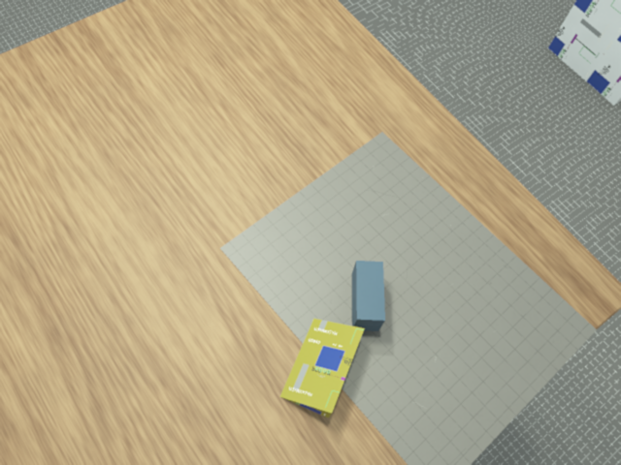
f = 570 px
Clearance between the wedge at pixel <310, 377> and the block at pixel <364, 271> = 0.4 centimetres
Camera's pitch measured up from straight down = 26°
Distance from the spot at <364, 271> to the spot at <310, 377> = 12.4 centimetres
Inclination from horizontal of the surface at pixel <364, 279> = 0°
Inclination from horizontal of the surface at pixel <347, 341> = 32°
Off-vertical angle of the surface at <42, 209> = 90°
